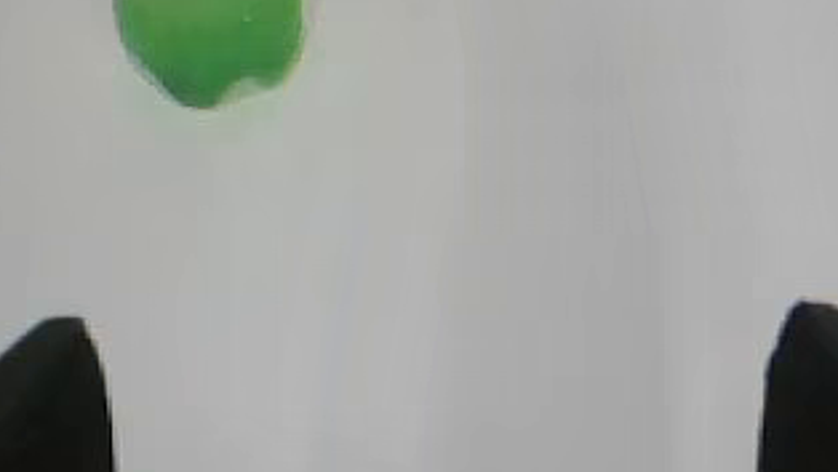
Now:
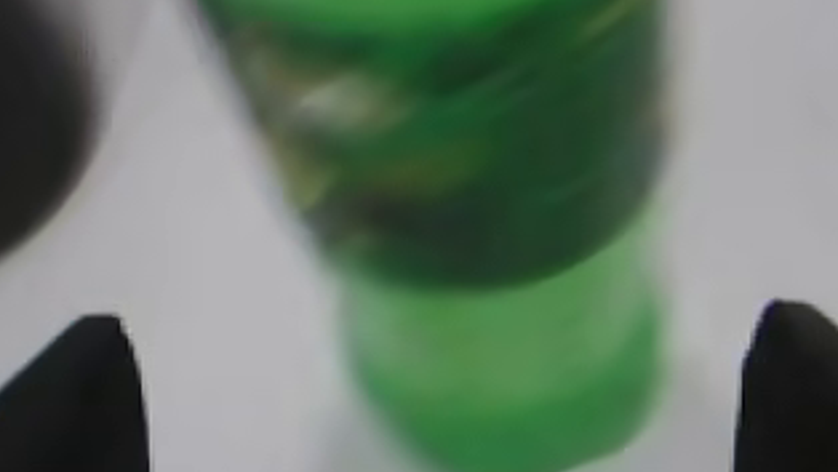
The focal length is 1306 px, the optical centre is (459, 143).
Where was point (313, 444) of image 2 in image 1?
[96, 83]
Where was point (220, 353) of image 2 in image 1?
[35, 41]
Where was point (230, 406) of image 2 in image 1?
[43, 67]
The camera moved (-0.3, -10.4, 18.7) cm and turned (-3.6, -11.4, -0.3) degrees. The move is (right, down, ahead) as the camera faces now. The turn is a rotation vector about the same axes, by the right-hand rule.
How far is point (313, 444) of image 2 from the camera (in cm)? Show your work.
In image 1: (96, 83)
Lens distortion: small
With the camera's turn undone = (96, 83) rotated by (3.6, 11.4, 0.3) degrees = (364, 2)
Shift in y = 2 - 444 = -442 px
Pixels from centre = 2 - 143 = -141 px
Depth = (focal length · move down - pixels from centre · move ahead) / shift = (1306 · (-10.4) - (-141) · 18.7) / (-442) = (-13582.4 - (-2636.7)) / (-442) = -10945.7 / (-442) = 24.8 cm
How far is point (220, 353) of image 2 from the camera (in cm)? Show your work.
In image 1: (35, 41)
Lens distortion: small
With the camera's turn undone = (35, 41) rotated by (3.6, 11.4, 0.3) degrees = (307, -38)
Shift in y = -38 - 353 = -391 px
Pixels from centre = -38 - 143 = -181 px
Depth = (focal length · move down - pixels from centre · move ahead) / shift = (1306 · (-10.4) - (-181) · 18.7) / (-391) = (-13582.4 - (-3384.7)) / (-391) = -10197.7 / (-391) = 26.1 cm
